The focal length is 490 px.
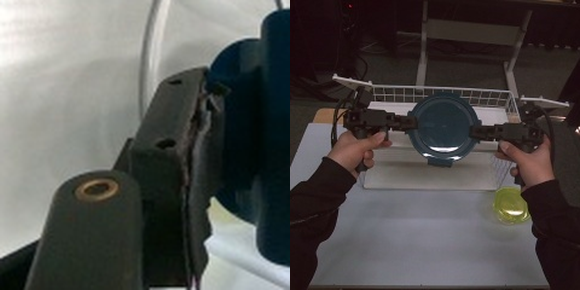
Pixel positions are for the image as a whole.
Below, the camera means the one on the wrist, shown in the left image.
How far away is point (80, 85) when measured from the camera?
0.418 metres

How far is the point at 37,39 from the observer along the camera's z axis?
40.5cm

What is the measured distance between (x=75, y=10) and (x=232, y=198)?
0.371 metres

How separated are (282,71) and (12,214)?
28.6 cm

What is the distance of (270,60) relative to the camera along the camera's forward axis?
0.294ft

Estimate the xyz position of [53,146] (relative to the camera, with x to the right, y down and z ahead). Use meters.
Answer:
(-0.065, 0.000, 0.383)

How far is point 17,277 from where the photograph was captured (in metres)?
0.073

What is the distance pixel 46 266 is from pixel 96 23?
413 mm

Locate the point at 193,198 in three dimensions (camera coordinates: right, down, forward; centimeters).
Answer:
(0.8, 0.8, 8.0)

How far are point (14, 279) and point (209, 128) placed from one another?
39mm

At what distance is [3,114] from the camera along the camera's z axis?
36.5cm

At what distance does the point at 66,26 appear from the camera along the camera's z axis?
0.429 m

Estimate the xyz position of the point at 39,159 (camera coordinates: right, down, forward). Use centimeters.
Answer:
(-7.2, 0.9, 37.2)

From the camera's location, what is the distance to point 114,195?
71 millimetres

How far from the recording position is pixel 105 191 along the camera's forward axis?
73 mm

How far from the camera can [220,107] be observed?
0.315 ft

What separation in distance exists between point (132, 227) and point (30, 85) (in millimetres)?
337
